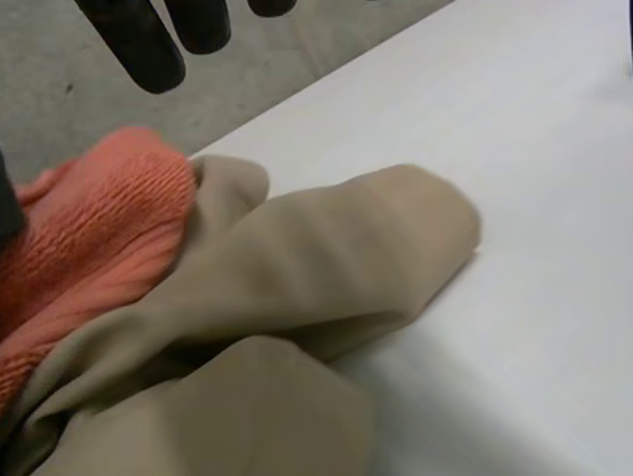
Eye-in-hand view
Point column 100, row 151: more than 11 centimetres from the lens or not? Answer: yes
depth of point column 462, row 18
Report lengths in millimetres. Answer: In this image, the depth of point column 462, row 18 is roughly 608 millimetres.
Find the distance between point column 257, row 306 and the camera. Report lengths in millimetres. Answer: The camera sees point column 257, row 306 at a depth of 224 millimetres.
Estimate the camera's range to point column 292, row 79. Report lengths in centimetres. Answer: Measured from the camera, point column 292, row 79 is 62.8 centimetres away.
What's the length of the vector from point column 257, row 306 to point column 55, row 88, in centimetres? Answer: From point column 257, row 306 to point column 55, row 88 it is 40.5 centimetres.
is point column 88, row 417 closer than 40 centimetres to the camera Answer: yes
